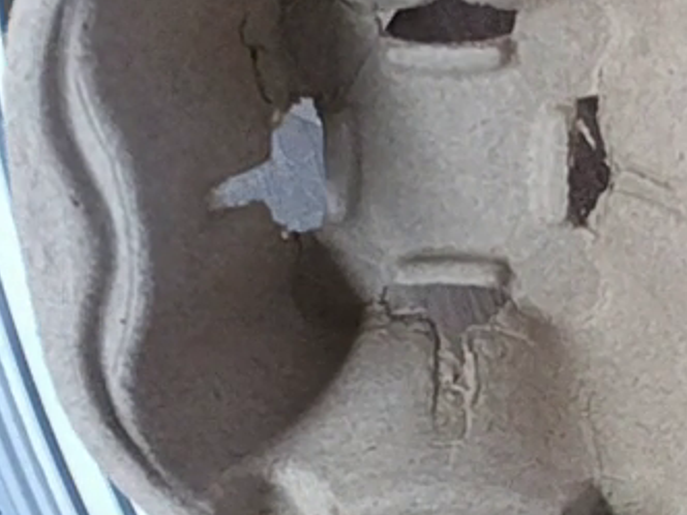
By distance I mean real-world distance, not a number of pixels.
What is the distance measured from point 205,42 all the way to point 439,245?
0.162 feet

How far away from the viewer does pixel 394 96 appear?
0.107 metres

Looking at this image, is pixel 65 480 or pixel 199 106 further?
pixel 65 480

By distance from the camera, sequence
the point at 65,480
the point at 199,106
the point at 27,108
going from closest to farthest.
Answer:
the point at 27,108 < the point at 199,106 < the point at 65,480

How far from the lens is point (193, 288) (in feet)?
0.313

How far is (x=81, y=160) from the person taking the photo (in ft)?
0.259

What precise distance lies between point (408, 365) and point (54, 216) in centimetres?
5.7

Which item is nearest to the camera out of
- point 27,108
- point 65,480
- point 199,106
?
point 27,108

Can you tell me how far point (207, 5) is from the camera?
9.0 centimetres

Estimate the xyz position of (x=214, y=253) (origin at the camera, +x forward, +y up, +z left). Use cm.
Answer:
(9.9, 0.0, 1.8)

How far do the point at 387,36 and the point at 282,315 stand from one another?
0.047 metres

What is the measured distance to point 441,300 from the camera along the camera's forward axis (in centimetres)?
11.5

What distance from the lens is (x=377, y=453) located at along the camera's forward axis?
0.316 feet

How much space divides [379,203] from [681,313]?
0.165ft

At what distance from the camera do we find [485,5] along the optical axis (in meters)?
0.095

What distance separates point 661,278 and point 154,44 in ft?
0.253

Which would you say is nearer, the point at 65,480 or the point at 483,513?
the point at 483,513

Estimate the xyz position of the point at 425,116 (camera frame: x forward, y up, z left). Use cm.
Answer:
(10.8, 2.2, -1.3)

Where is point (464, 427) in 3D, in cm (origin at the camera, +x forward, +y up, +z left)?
(9.9, -2.5, -1.7)

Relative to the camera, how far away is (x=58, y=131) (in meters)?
0.077

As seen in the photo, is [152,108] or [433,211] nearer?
[152,108]

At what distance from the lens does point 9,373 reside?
0.331 metres

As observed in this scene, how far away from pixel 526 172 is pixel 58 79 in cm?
7.1
